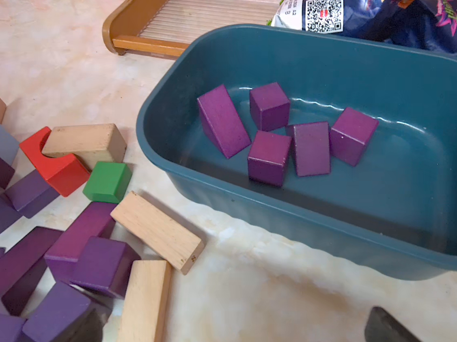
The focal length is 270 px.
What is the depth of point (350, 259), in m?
0.19
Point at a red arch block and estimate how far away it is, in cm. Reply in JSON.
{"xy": [58, 170], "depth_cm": 22.8}
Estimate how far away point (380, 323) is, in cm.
8.8
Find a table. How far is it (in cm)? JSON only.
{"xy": [302, 334], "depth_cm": 17.3}
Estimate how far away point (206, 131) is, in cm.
26.0
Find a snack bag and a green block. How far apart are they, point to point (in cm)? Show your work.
Snack bag: pixel (408, 15), depth ≈ 23.4 cm
Green block: pixel (108, 182), depth ≈ 23.2 cm
Gap across the image ≈ 29.0 cm
Depth gap = 23.4 − 23.2 = 0.2 cm
Total distance = √(gap across the image² + depth gap²) = √(29.0² + 0.2²) = 29.0 cm
